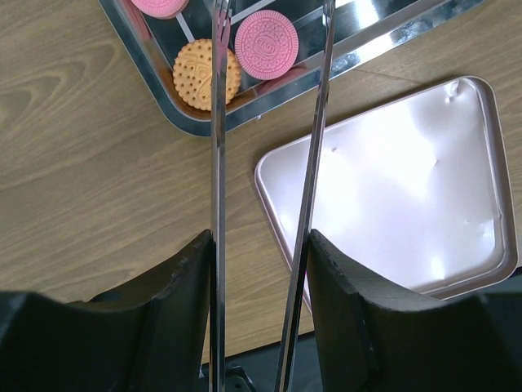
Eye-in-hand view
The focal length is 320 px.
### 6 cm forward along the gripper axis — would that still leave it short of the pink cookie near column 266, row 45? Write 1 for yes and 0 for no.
1

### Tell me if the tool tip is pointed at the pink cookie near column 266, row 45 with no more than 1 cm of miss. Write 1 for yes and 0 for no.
0

